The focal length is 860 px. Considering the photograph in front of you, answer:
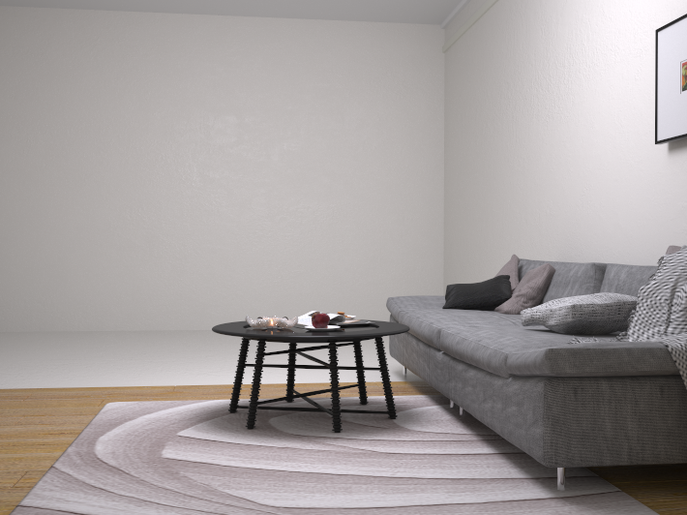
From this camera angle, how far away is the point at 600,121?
5081 mm

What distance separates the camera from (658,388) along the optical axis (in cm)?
281

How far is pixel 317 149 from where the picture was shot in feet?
29.2

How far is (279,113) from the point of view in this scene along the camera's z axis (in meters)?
8.86

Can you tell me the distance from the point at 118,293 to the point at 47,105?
200cm

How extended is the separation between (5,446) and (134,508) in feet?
3.80

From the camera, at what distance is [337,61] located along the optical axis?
351 inches

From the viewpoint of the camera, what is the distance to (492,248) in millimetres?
7308

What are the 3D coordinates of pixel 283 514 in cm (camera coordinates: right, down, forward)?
(-18, 77, 259)

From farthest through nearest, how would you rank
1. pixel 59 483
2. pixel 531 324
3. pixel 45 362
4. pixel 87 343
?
pixel 87 343, pixel 45 362, pixel 531 324, pixel 59 483

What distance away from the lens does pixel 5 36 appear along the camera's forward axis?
8537 mm

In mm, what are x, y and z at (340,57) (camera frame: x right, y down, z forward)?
(-35, -2084, 8924)

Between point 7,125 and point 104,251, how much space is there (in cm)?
155

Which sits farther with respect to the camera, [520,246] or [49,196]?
[49,196]

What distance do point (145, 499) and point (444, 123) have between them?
22.6ft

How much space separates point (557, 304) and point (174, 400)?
213 centimetres

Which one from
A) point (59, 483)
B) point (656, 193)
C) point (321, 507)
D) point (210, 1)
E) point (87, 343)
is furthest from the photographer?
point (210, 1)

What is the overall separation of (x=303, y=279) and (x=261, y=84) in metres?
2.05

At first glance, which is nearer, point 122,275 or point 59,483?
point 59,483

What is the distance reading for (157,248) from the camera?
873 cm

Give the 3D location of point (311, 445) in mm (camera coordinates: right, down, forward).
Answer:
(-131, 765, 3501)

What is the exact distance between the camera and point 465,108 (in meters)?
8.18
